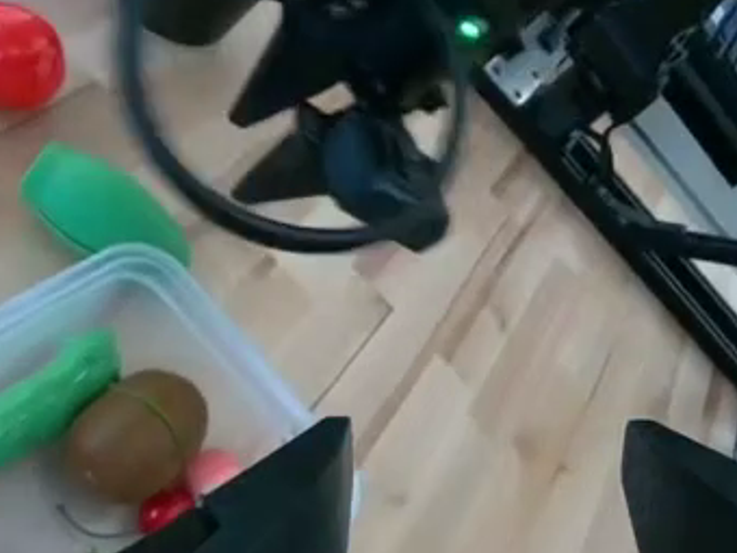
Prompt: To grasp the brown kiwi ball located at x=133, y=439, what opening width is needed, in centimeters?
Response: 4.9 cm

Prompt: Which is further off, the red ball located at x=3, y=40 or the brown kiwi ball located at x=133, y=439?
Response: the red ball

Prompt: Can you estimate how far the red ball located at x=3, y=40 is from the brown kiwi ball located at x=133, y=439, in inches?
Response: 8.6 in

